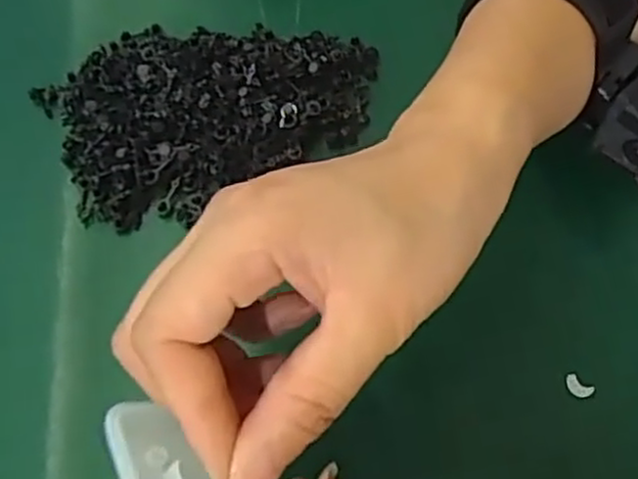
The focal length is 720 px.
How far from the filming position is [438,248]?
203 mm

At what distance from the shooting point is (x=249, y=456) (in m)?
0.202

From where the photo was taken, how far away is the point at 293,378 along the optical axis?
202 millimetres

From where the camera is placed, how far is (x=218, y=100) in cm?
32.8

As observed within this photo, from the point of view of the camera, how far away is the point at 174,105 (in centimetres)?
32.6

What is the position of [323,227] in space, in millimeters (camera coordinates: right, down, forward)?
(2, -4, 194)

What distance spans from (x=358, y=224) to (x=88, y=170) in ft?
0.547

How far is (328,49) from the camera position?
343 mm

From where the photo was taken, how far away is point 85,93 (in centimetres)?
33.7

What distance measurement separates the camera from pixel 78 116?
33.2 cm

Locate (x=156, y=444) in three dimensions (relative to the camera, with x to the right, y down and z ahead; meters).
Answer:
(-0.043, 0.054, 0.213)

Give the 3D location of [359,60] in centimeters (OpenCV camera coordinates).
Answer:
(2.0, -8.7, 34.3)

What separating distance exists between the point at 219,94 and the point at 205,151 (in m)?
0.029

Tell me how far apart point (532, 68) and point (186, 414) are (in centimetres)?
15.5

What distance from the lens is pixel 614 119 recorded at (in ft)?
0.878

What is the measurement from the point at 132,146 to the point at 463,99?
15.6 centimetres
